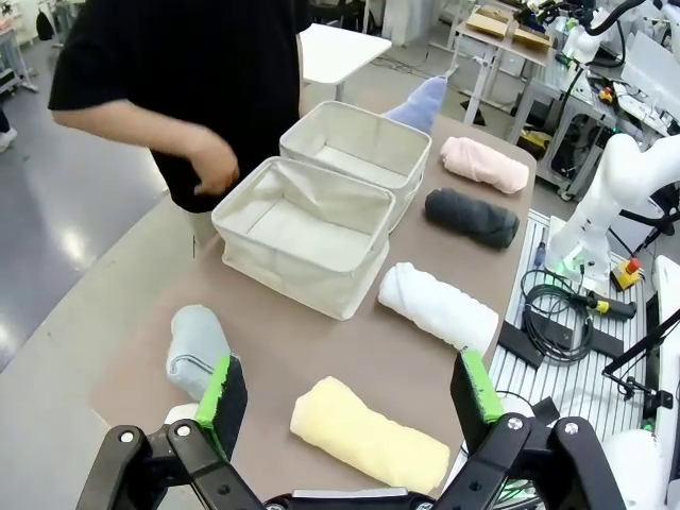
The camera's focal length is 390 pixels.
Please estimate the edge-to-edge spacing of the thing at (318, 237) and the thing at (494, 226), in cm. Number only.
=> 11.9
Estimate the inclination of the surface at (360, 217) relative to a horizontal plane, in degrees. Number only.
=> 87
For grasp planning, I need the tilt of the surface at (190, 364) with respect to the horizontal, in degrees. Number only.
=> 70
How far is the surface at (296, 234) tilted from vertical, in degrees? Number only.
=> 89
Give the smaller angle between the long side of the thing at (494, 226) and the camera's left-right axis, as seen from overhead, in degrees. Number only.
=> 25
